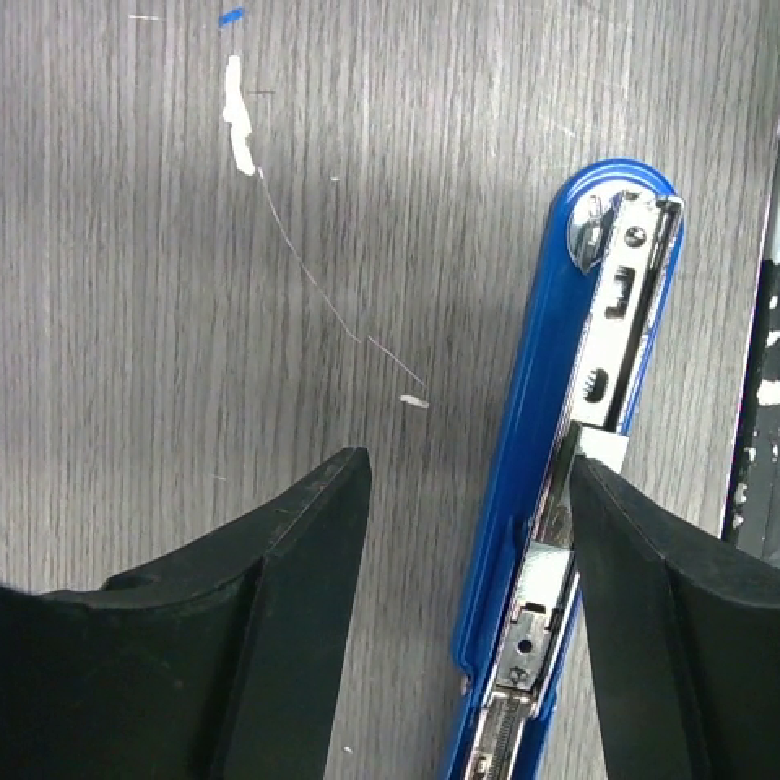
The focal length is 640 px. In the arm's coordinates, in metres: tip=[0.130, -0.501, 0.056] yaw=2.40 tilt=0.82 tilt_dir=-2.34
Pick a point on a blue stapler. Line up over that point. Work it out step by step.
Blue stapler: pixel (611, 244)
Spot straight below the gripper: (465, 443)
Error right in the image: about 0.034 m
Error up in the image: about 0.053 m
Image right, in the arm's axes = (cos(yaw), sin(yaw)) = (cos(2.40), sin(2.40)) = (-0.737, 0.675)
Image up, in the arm's axes = (-sin(yaw), cos(yaw)) = (-0.675, -0.737)
Move = error right * image right + error up * image up = 0.034 * (-0.737, 0.675) + 0.053 * (-0.675, -0.737) = (-0.061, -0.016) m
New position = tip + move = (0.130, -0.501) + (-0.061, -0.016) = (0.069, -0.517) m
Distance to move = sqrt((-0.061)^2 + (-0.016)^2) = 0.063 m
Lined up before moving (within 0.02 m)? 0.063 >= 0.02, so no
